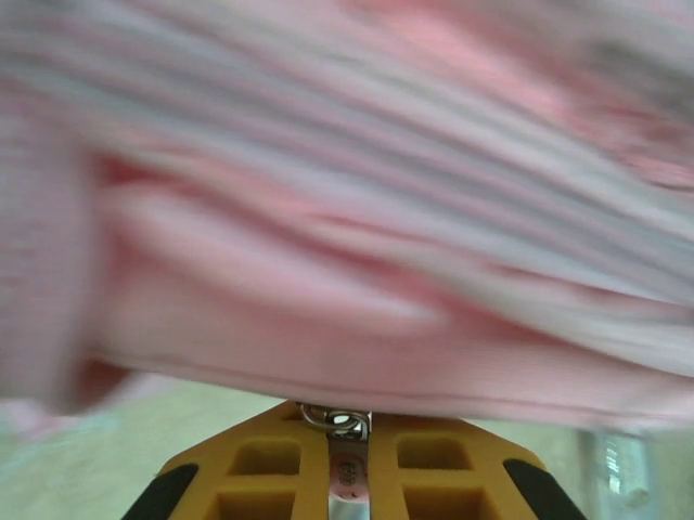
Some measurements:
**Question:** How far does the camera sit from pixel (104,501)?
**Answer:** About 14.2 cm.

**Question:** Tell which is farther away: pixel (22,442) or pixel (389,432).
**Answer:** My answer is pixel (22,442).

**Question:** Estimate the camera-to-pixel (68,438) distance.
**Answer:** 13.9 cm from the camera.

